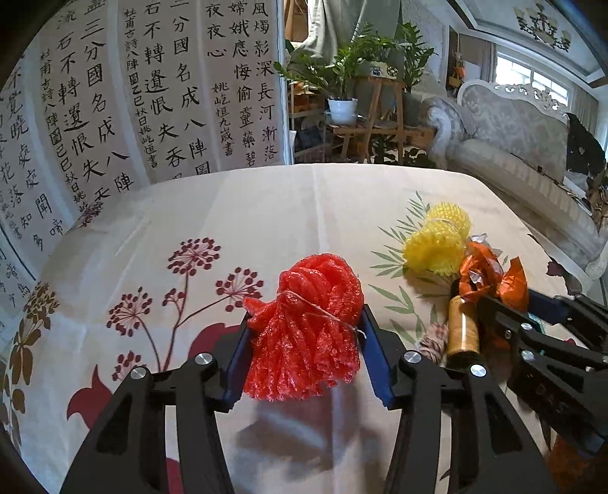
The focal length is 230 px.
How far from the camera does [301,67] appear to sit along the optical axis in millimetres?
889

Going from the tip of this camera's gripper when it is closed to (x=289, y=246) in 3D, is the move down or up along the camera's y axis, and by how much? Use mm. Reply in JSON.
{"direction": "up", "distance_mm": 44}

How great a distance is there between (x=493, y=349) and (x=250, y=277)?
201mm

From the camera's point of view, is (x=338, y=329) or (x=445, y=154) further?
(x=445, y=154)

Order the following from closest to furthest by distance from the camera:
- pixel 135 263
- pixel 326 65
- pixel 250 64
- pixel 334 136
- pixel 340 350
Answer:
pixel 340 350
pixel 135 263
pixel 250 64
pixel 326 65
pixel 334 136

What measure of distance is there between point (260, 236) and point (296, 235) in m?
0.036

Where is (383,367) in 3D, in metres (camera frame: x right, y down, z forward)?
(0.027, 0.040, 0.073)

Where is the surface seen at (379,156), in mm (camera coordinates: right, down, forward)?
(431, -586, 1248)

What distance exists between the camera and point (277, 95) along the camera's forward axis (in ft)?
2.642

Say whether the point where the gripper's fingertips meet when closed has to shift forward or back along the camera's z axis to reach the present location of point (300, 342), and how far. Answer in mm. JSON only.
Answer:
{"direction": "back", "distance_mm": 39}

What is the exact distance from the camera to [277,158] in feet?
3.276

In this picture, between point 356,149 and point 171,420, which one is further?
point 356,149

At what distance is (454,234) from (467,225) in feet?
0.095

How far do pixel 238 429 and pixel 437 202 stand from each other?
0.326m

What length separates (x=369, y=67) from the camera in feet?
2.850

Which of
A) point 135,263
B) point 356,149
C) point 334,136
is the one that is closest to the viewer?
point 135,263

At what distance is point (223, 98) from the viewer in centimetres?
67.3

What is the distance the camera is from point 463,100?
1.400 meters

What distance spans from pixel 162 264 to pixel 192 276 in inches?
1.75

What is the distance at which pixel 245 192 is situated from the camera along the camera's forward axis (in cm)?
29.2

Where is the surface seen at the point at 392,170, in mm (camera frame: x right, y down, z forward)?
(138, -137, 341)

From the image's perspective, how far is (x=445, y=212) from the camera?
178mm

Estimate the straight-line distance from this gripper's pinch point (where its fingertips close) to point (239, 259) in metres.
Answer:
0.102

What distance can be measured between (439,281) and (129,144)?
87.5cm

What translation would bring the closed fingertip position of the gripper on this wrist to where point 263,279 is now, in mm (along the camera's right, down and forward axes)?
(-36, -15, 59)

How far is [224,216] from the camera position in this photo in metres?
0.255

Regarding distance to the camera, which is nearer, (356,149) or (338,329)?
(338,329)
